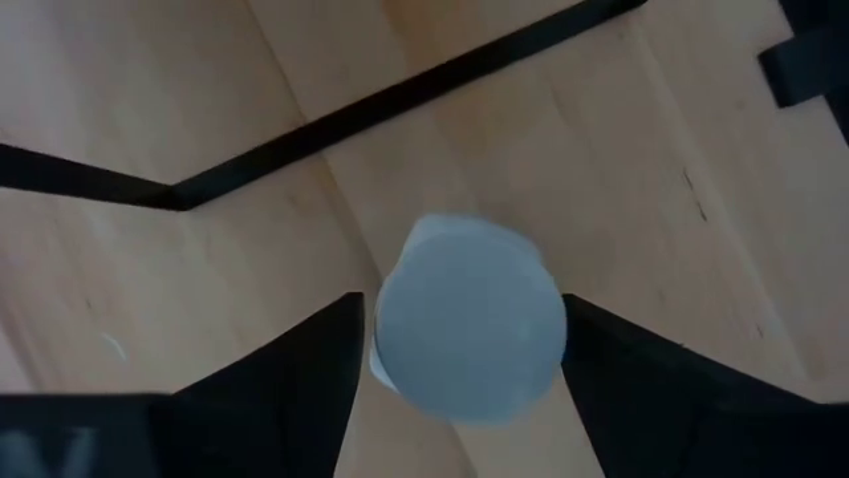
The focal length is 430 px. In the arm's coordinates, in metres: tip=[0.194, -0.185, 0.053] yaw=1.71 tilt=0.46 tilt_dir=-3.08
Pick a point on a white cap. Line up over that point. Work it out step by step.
White cap: pixel (467, 319)
Spot straight below the gripper: (467, 318)
Gap right in the picture ≈ -0.003 m
Gap up in the picture ≈ 0.001 m
Picture right, in the arm's axes = (cos(yaw), sin(yaw)) = (cos(1.71), sin(1.71)) = (-0.139, 0.990)
Picture up, in the arm's axes = (-sin(yaw), cos(yaw)) = (-0.990, -0.139)
Move = gap right × picture right + gap up × picture up = -0.003 × (-0.139, 0.990) + 0.001 × (-0.990, -0.139) = (-0.001, -0.003) m
Target = tip + move = (0.194, -0.185) + (-0.001, -0.003) = (0.193, -0.188) m
Distance to move = √((-0.001)² + (-0.003)²) = 0.003 m
Lined up already (within 0.02 m)? 0.003 < 0.02, so yes
